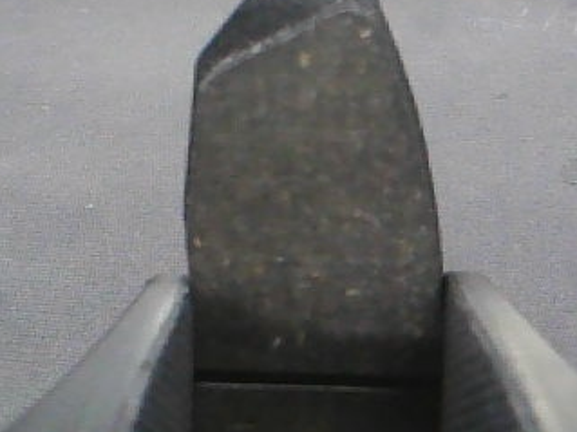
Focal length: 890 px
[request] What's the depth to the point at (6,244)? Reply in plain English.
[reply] Relative to the camera, the point at (6,244) sits at a depth of 50.6 cm.
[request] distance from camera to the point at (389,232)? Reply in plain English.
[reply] In camera coordinates, the point at (389,232) has a depth of 11.9 cm.
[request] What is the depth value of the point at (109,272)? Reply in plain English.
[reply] Along the camera's viewing axis, the point at (109,272) is 48.0 cm out.
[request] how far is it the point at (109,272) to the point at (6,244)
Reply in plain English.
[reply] Straight-line distance, the point at (109,272) to the point at (6,244): 6.8 cm.
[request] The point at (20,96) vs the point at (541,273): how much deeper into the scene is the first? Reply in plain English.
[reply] The distance from the camera to the point at (20,96) minus the distance to the point at (541,273) comes out to 17.6 cm.
